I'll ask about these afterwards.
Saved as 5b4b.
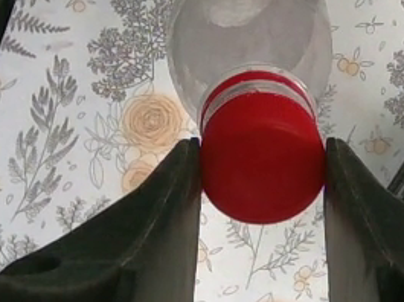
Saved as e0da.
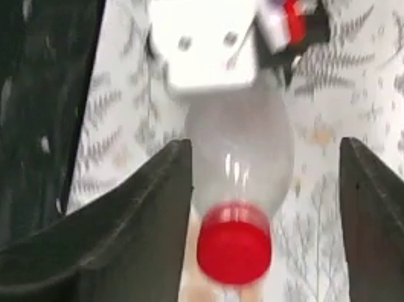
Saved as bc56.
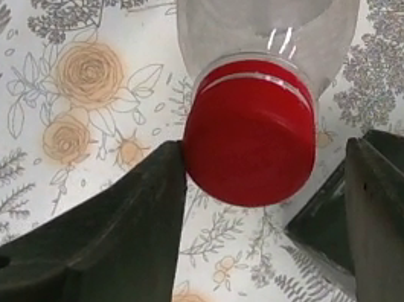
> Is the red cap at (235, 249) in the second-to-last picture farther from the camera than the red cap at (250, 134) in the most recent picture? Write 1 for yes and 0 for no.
1
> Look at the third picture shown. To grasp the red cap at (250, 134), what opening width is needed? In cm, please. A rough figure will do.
approximately 3cm
